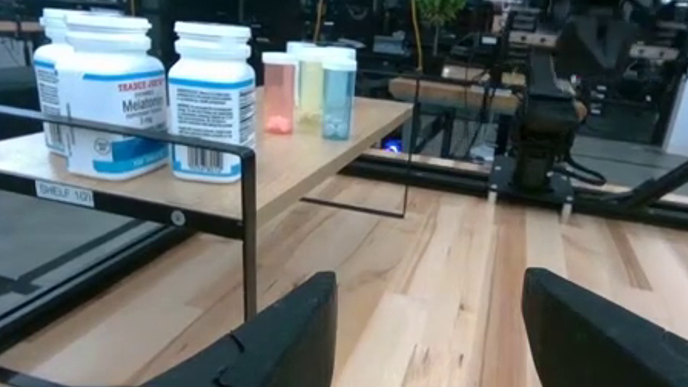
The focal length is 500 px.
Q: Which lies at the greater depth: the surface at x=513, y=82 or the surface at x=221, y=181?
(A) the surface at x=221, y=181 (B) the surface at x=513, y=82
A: B
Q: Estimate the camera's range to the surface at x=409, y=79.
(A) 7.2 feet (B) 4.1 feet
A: A
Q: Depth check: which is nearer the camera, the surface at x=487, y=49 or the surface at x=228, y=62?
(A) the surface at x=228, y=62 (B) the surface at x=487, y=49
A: A
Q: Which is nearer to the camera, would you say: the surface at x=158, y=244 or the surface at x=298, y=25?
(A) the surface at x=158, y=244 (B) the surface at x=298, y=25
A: A
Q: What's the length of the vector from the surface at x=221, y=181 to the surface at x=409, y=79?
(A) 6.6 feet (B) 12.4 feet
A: A
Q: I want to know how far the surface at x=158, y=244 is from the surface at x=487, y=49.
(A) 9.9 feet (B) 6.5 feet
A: B
